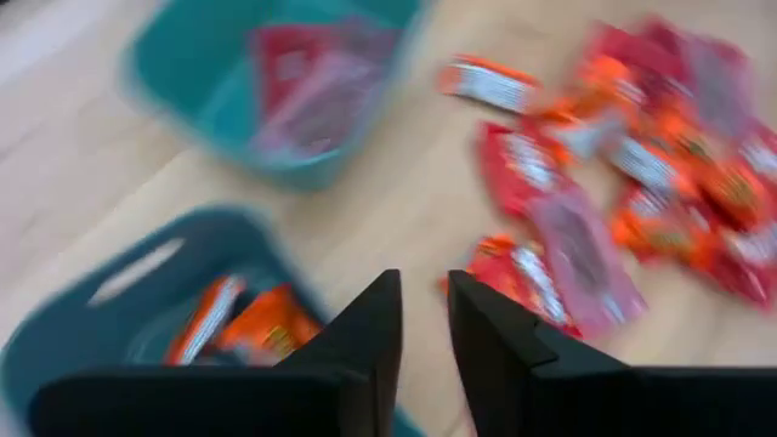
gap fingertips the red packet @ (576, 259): 232 mm
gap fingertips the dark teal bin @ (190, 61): 268 mm
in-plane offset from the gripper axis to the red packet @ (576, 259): 131 mm right, then 74 mm down
